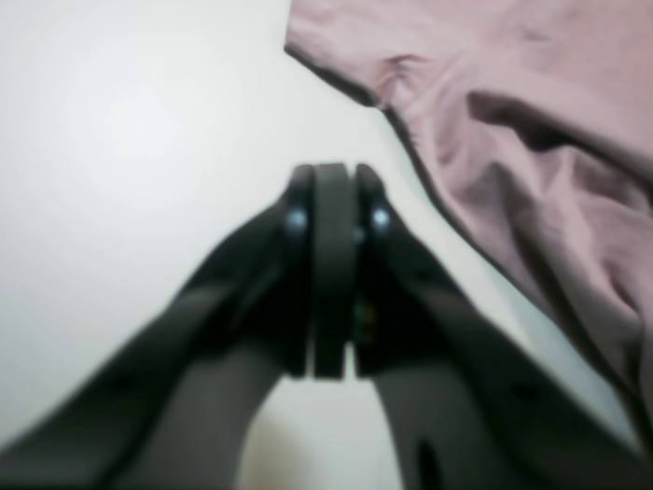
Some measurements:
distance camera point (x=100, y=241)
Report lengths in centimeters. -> Roughly 20.1 cm.
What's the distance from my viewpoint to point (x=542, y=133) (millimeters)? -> Roughly 291 mm.
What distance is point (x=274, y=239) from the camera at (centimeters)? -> Roughly 9.4 cm.
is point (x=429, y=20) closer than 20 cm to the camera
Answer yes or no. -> No.
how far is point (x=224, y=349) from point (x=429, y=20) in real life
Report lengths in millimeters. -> Roughly 262 mm.
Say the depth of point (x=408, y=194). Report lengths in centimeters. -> Roughly 25.4 cm.
